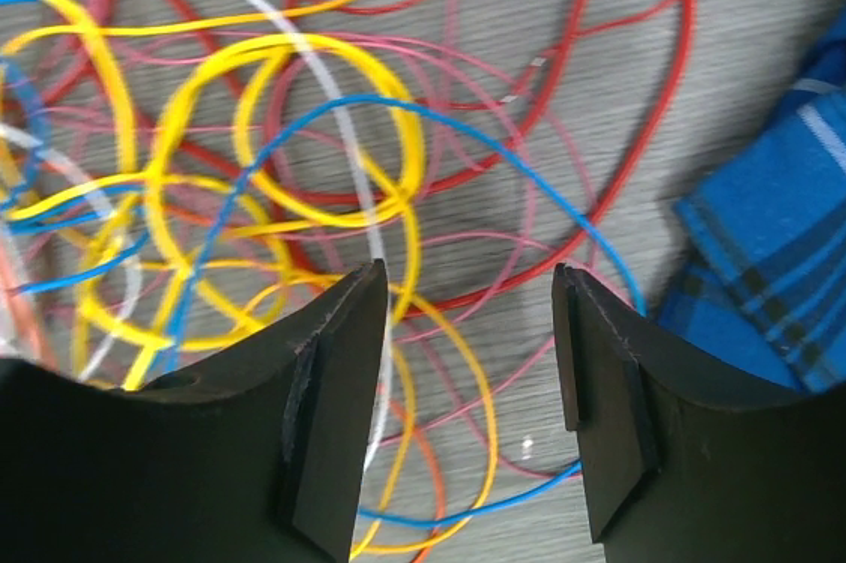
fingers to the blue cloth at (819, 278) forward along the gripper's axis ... 1.0 centimetres.
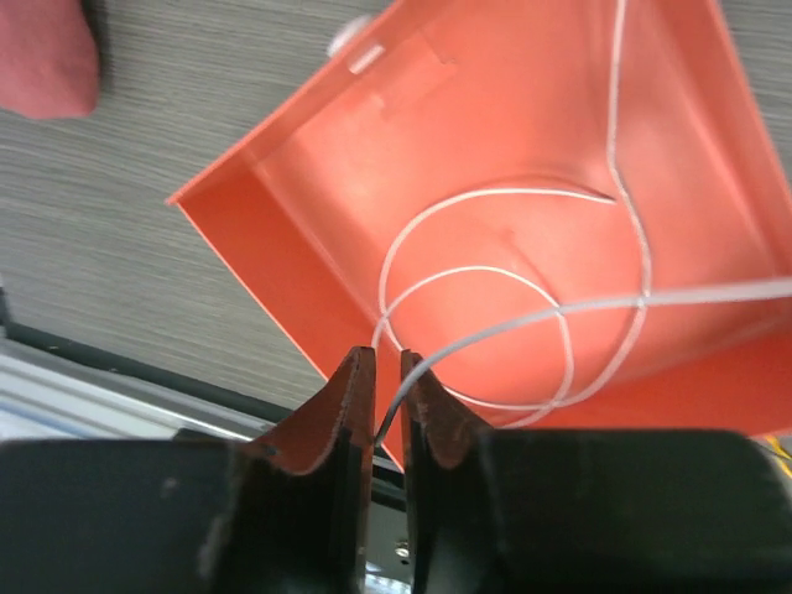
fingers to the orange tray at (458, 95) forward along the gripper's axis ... 11.3 centimetres.
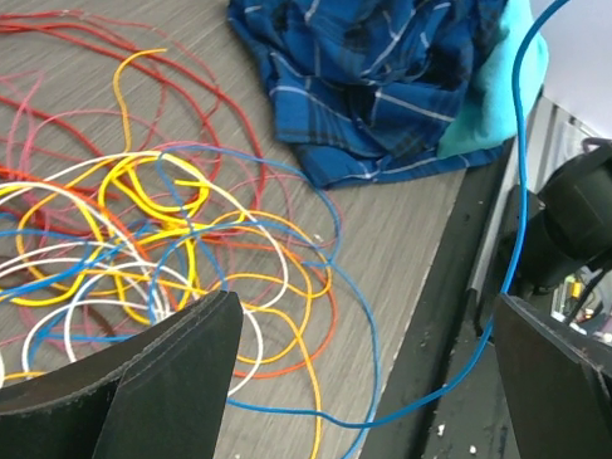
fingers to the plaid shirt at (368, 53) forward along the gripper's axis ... 31.8 centimetres.
